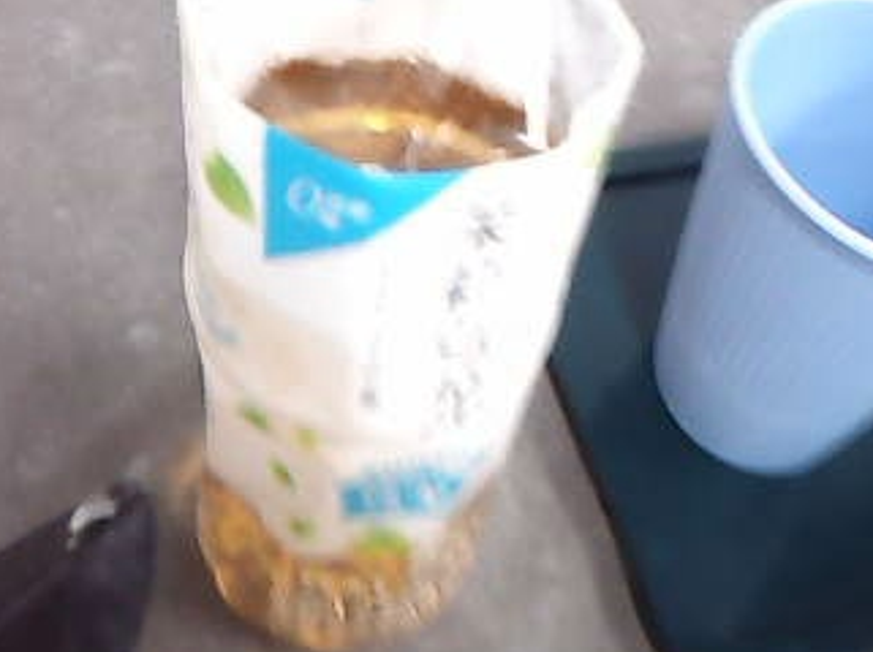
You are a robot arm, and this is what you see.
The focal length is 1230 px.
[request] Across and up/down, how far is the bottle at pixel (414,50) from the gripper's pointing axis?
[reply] You'd move 2.6 cm to the left and 3.5 cm up.
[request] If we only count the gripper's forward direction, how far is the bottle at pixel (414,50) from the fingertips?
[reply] 5.1 cm in the pointing direction.
